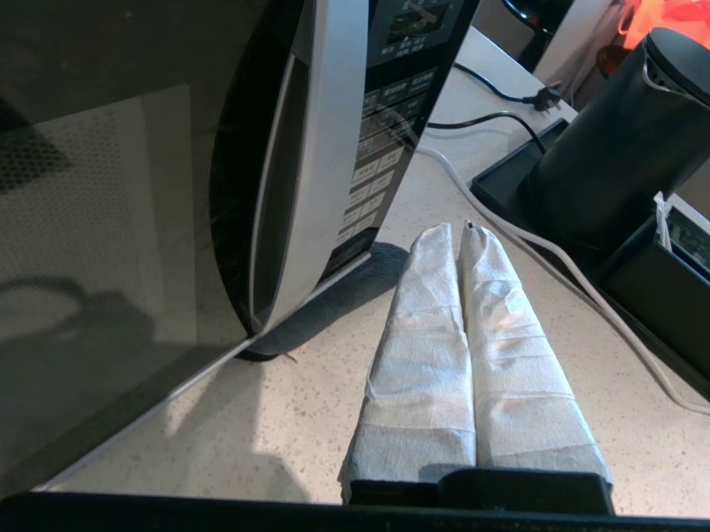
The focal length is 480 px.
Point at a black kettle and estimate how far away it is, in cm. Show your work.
Location: (628, 132)
Edges: (589, 103), (678, 186)
Span in pixels = √((678 − 589)² + (186 − 103)²) = 122 px
True span ≈ 11.5 cm
Distance from the camera = focal length × true span / span in pixels = 480 × 11.5 / 122 = 45.2 cm
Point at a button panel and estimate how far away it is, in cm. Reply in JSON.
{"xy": [390, 132], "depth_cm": 25.9}
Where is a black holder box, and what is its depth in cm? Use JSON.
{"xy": [708, 318], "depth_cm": 43.7}
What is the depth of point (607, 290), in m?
0.490
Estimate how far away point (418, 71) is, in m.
0.237
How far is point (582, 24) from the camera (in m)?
1.386
